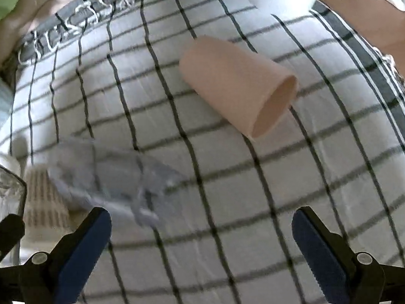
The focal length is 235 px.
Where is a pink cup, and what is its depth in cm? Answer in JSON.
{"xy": [236, 86], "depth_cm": 19.3}
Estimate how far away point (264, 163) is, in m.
0.229
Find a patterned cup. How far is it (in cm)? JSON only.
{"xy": [43, 209], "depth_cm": 19.9}
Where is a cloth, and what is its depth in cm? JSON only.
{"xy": [236, 186], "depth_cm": 22.7}
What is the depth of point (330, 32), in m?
0.266
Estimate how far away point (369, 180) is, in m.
0.198
